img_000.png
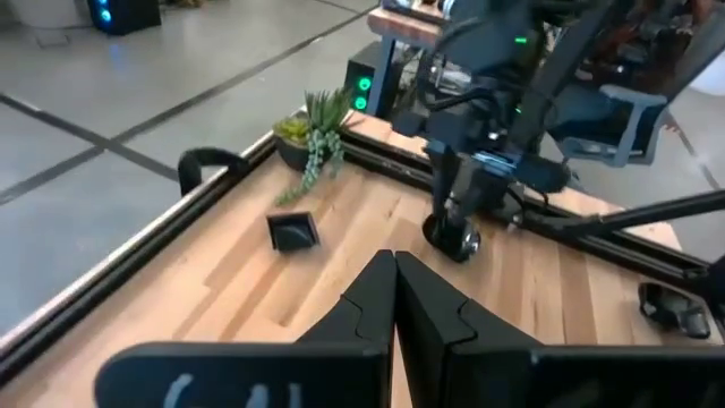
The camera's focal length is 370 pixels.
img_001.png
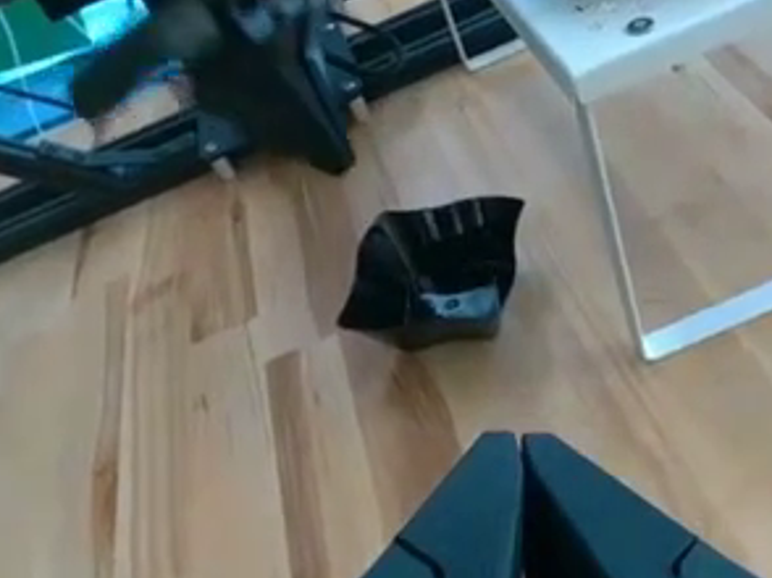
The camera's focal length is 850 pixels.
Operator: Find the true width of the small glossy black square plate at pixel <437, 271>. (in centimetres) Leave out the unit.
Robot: 8.2
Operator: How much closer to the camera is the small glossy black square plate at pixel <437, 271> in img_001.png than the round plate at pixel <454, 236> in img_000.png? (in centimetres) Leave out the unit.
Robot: 7.1
